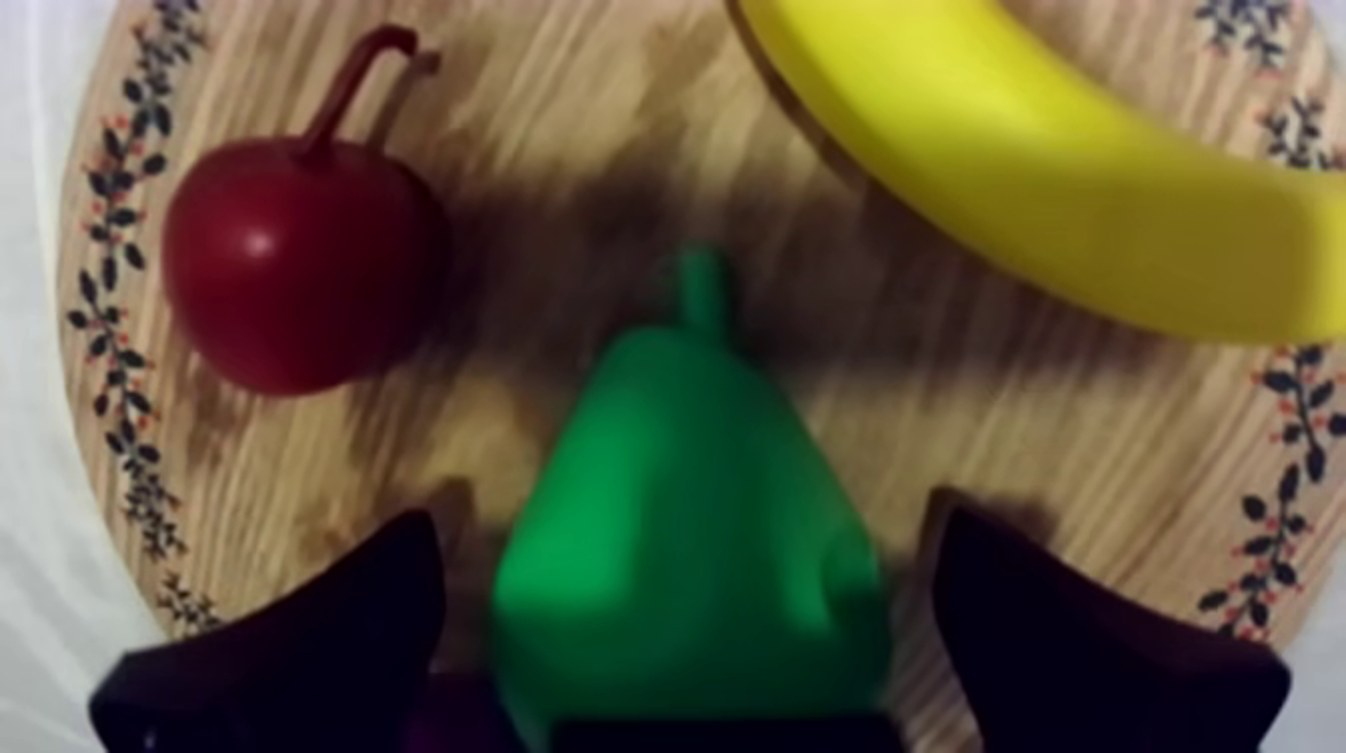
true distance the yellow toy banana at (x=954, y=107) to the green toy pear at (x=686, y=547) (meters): 0.07
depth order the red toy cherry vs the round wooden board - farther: round wooden board
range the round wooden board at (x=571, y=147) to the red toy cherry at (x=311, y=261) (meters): 0.06
